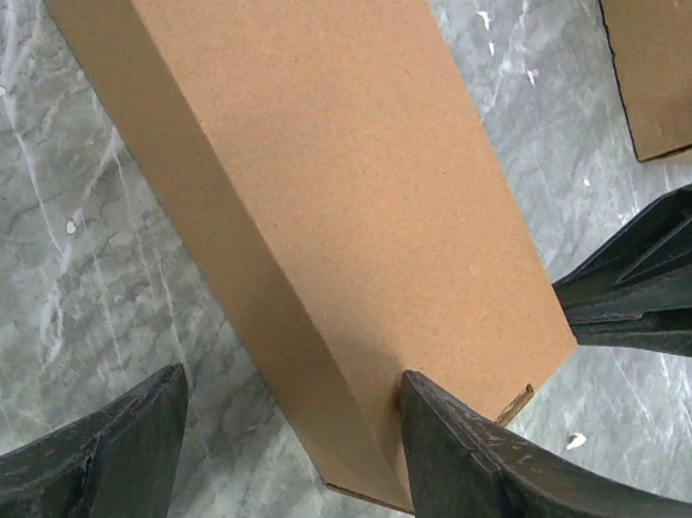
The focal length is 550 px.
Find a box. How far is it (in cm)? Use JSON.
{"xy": [292, 113], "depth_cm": 14.1}
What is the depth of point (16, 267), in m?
0.151
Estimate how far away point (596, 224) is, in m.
0.309
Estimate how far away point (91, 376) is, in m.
0.158
